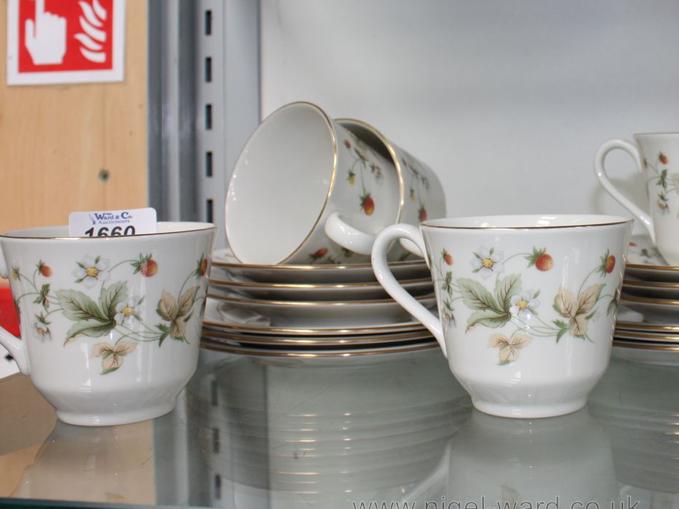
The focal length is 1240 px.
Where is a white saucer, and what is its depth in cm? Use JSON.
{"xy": [320, 311], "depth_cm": 69.6}
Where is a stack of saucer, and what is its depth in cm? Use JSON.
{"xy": [310, 309], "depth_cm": 69.3}
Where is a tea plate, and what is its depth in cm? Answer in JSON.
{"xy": [320, 353], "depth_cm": 67.7}
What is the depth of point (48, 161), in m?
0.90
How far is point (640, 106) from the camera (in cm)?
85.8
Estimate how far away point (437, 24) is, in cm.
87.9
